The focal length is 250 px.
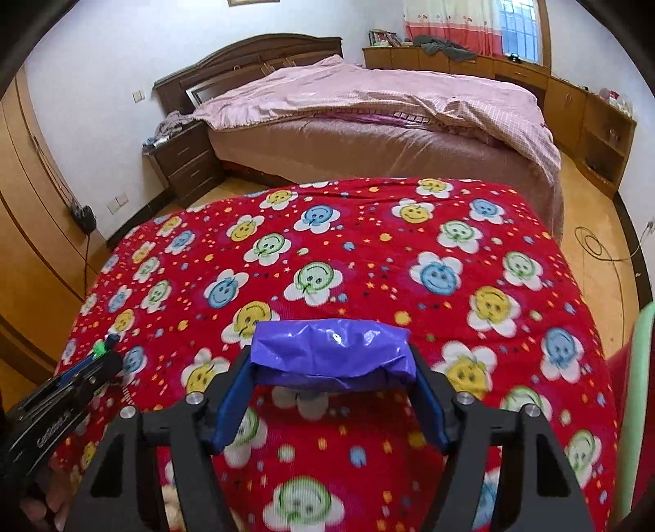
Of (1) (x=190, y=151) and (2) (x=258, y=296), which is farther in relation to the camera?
(1) (x=190, y=151)

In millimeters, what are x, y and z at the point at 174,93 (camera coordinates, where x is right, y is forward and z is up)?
(-1143, 1192, 1417)

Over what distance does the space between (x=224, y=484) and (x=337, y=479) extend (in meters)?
0.064

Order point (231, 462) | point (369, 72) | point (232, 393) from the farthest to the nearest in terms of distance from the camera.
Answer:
point (369, 72), point (231, 462), point (232, 393)

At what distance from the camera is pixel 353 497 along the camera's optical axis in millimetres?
89

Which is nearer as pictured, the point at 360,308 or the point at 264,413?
the point at 264,413

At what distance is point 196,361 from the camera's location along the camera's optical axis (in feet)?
0.497

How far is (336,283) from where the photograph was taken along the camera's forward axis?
0.173 m

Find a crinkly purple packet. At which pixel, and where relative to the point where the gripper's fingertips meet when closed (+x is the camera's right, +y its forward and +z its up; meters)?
[331, 354], offset (0.000, -0.029, 0.008)

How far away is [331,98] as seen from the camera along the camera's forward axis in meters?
0.818

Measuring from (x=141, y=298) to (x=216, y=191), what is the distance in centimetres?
158.6

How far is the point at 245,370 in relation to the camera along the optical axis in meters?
0.091

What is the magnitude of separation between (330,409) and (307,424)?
14mm

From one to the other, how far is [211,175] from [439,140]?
59.83 inches

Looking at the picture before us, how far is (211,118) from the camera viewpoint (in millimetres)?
1258

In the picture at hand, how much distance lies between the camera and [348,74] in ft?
4.839

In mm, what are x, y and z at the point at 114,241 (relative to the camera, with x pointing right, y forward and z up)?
(-1671, 1413, 335)

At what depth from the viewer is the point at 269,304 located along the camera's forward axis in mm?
171
